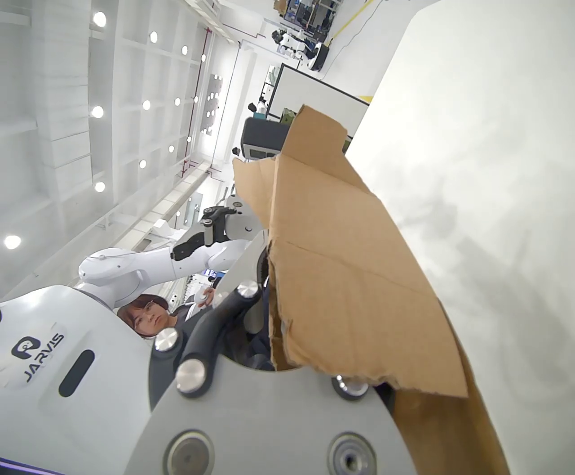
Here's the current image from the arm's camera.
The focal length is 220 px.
Compute the depth of the spot at pixel column 378, row 133 in camera coordinates. A rough figure will do. Reply in plain English.

The scene depth at the spot at pixel column 378, row 133 is 0.44 m.

What depth does the camera see the spot at pixel column 127, row 71 at? A rough figure will do. Reply in plain English.

In this image, the depth of the spot at pixel column 127, row 71 is roughly 4.35 m.

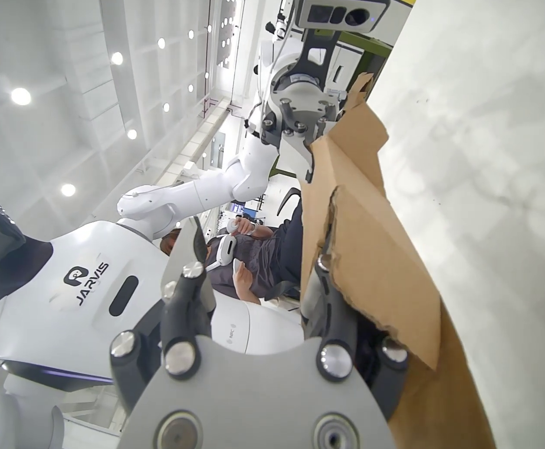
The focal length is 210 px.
Compute the depth of the spot at pixel column 77, row 73 in camera coordinates. A rough figure will do. Reply in plain English.

The scene depth at the spot at pixel column 77, row 73 is 3.31 m.

What depth does the camera see the spot at pixel column 177, row 66 at? A rough figure will do. Reply in plain English.

In this image, the depth of the spot at pixel column 177, row 66 is roughly 5.11 m.

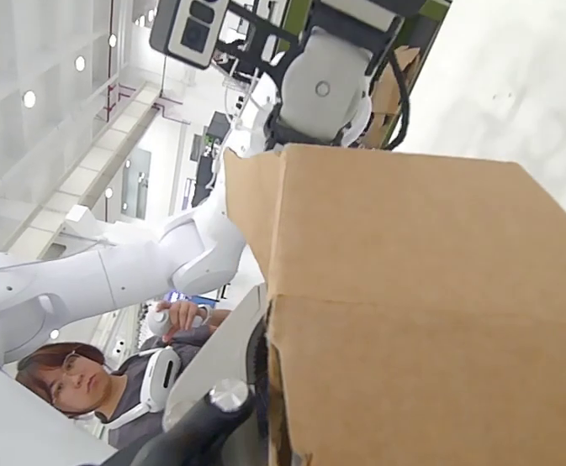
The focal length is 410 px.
Compute the depth of the spot at pixel column 408, row 260 in camera coordinates. A rough figure will do. Reply in plain English.

The scene depth at the spot at pixel column 408, row 260 is 0.08 m.

What depth does the camera see the spot at pixel column 522, row 102 at? A rough figure will do. Reply in plain English.

In this image, the depth of the spot at pixel column 522, row 102 is roughly 0.33 m.

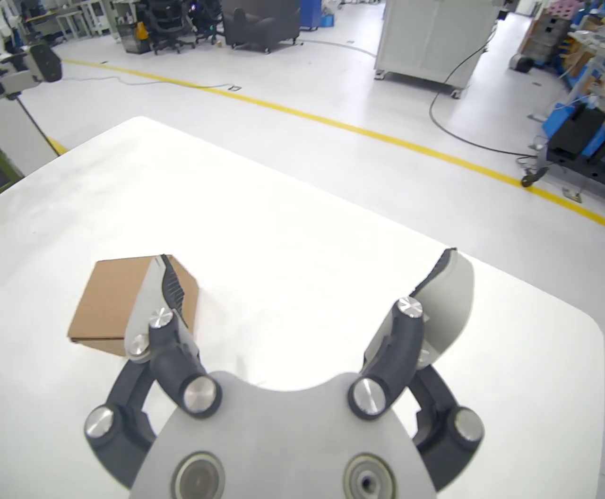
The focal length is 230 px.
Compute the depth of the spot at pixel column 77, row 76 in camera coordinates. A rough figure will do. Reply in plain English.

The scene depth at the spot at pixel column 77, row 76 is 2.66 m.

What depth does the camera see the spot at pixel column 344, row 326 at? A rough figure will do. Reply in plain English.

In this image, the depth of the spot at pixel column 344, row 326 is roughly 0.26 m.

